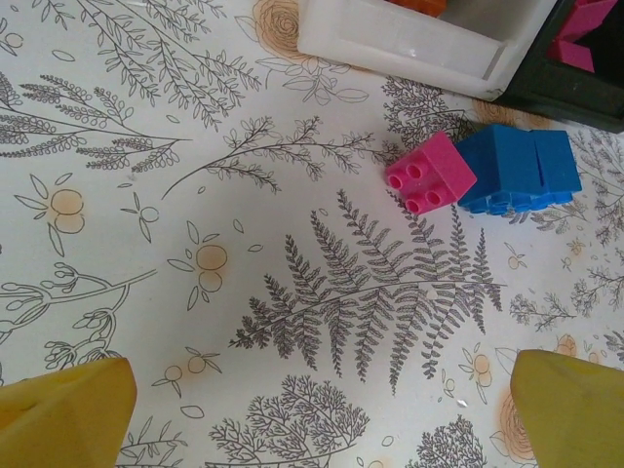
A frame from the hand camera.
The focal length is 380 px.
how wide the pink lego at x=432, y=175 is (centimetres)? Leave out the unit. 3.5
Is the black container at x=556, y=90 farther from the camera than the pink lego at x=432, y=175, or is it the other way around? black container
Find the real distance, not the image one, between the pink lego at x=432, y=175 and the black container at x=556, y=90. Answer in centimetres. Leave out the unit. 10.7
